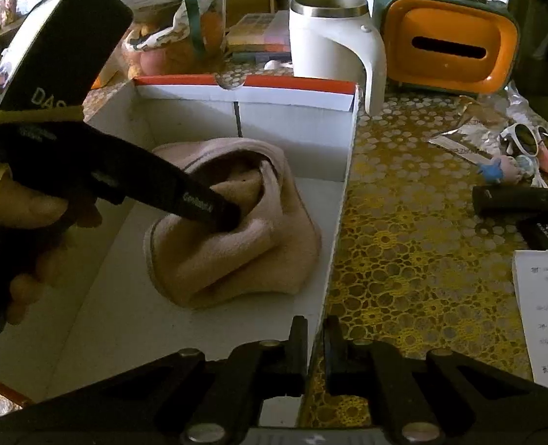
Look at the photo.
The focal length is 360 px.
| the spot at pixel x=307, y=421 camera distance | 20.9 centimeters |
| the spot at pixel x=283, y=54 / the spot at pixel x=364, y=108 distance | 18.3 centimeters |
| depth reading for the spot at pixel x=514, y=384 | 5.7 centimeters |
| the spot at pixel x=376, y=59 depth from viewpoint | 35.4 centimeters |
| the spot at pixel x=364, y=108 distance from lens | 43.6 centimeters |
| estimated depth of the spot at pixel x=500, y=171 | 31.4 centimeters |
